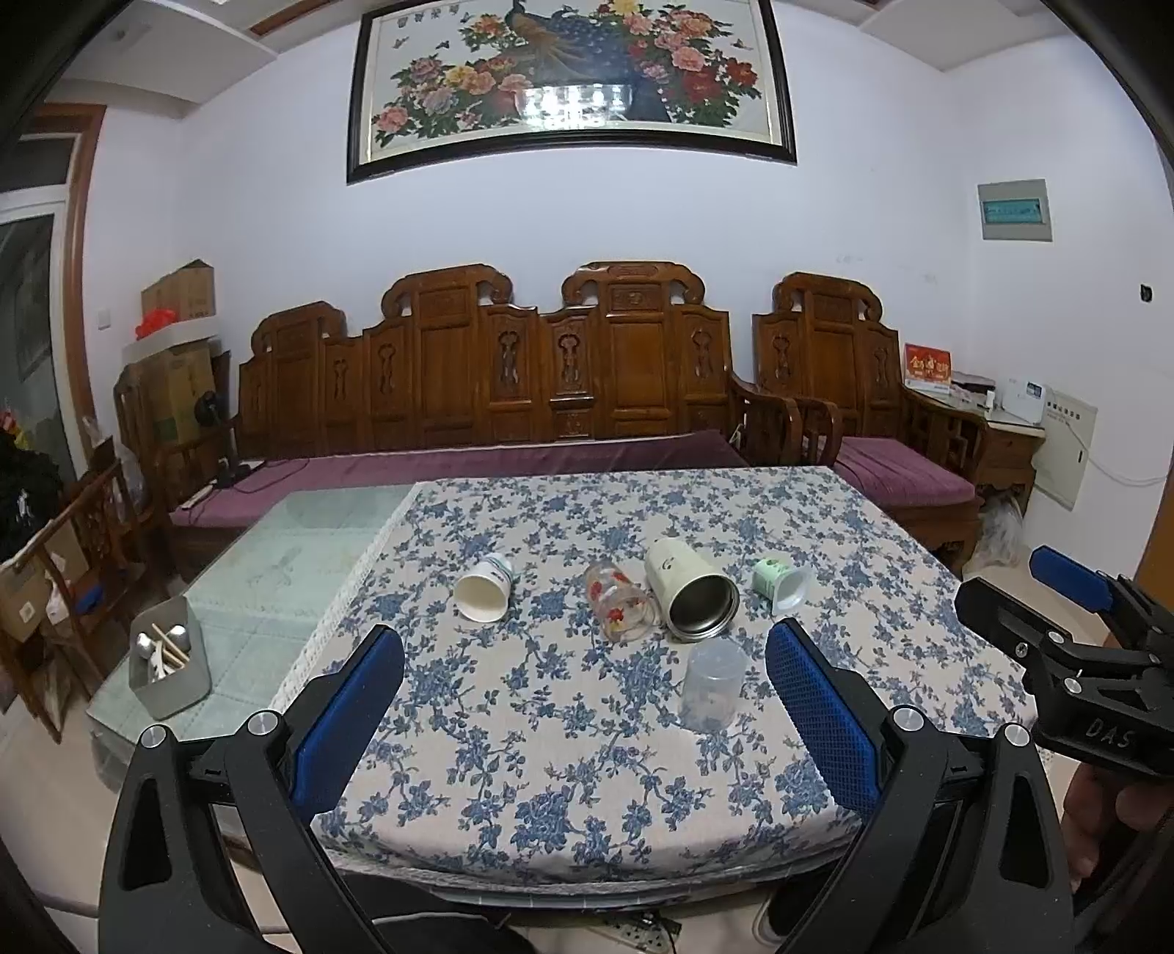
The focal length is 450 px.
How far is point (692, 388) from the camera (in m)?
1.593
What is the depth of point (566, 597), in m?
0.603
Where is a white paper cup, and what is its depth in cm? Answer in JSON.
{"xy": [481, 587], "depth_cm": 54.6}
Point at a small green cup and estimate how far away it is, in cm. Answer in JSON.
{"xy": [780, 584], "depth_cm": 53.2}
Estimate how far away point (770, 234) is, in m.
1.439
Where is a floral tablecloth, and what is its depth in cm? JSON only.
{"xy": [557, 741], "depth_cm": 38.9}
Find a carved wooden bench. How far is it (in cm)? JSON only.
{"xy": [513, 383], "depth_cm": 159.8}
